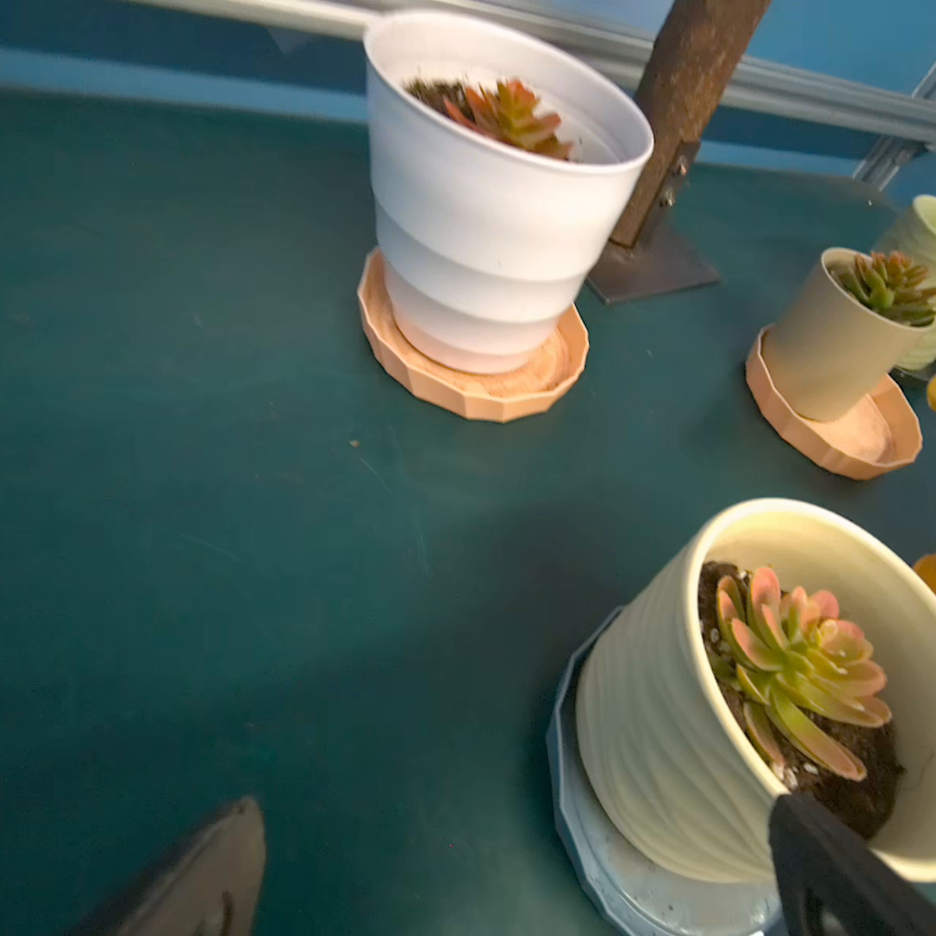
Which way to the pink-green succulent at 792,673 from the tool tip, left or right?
Should be right.
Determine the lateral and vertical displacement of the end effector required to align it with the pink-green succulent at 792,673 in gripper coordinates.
Shift 83 mm to the right and 31 mm down.
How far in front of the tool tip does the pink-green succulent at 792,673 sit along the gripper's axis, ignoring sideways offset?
The pink-green succulent at 792,673 is 56 mm ahead.
